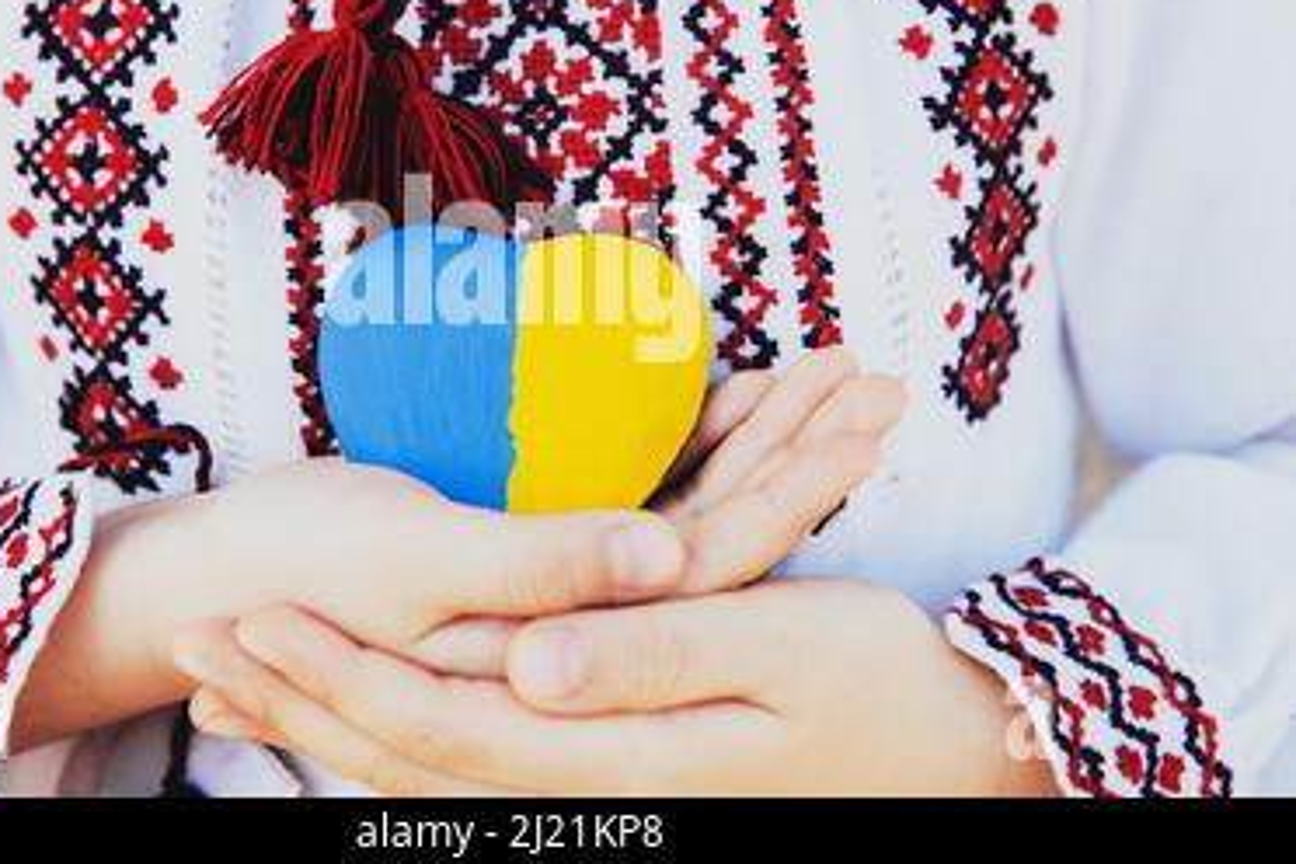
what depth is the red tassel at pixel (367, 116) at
approx. 63.9 cm
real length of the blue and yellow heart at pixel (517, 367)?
approx. 7.7 cm
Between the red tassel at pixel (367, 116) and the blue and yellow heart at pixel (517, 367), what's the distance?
approx. 6.5 cm
